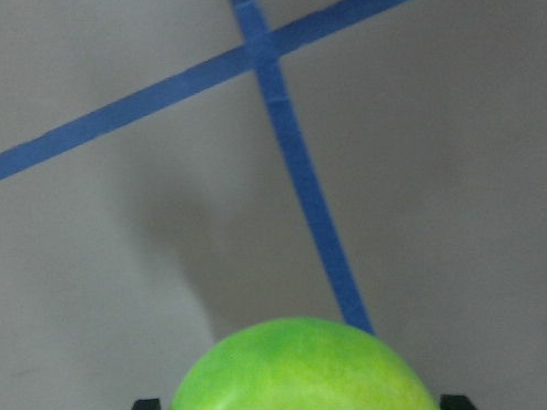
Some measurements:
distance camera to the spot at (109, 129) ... 21 cm.
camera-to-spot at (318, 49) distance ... 20 cm.
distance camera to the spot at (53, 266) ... 21 cm.
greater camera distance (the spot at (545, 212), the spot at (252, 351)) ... The spot at (545, 212).
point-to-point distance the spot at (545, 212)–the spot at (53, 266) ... 20 cm.
